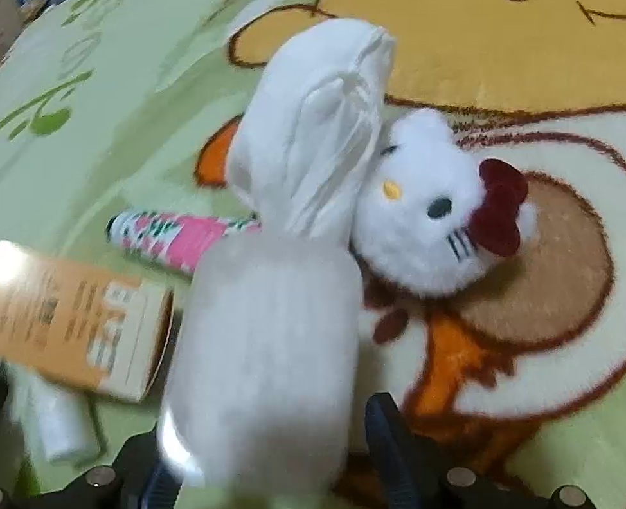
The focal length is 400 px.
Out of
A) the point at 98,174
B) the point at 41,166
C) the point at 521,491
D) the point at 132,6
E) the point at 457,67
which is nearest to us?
the point at 521,491

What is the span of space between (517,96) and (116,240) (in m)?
0.225

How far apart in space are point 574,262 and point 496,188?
0.052 meters

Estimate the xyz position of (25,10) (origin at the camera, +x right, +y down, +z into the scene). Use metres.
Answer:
(-1.203, -1.121, 1.130)

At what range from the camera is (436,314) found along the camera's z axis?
5.63 inches

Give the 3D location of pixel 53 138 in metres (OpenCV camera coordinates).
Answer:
(-0.230, -0.112, 0.289)

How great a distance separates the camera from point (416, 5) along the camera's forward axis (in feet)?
0.751

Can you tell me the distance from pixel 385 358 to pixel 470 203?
0.064m

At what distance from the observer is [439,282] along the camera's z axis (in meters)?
0.123

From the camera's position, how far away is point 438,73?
0.195 meters

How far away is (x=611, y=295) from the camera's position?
0.401ft

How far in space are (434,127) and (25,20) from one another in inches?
75.19

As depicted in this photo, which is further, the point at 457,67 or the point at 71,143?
the point at 71,143

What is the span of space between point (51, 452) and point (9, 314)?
7.2 centimetres

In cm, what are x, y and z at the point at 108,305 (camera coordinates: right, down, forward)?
(-7.5, 1.8, 13.0)

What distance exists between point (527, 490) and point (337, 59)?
160 mm

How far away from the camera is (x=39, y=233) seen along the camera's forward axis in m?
0.233

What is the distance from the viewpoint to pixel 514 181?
0.120m

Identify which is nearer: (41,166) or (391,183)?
(391,183)

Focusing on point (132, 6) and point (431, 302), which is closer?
point (431, 302)

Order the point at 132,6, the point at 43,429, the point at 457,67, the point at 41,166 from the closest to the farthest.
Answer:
the point at 43,429, the point at 457,67, the point at 41,166, the point at 132,6

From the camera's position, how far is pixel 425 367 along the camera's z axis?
0.445 feet

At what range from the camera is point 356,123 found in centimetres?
12.1
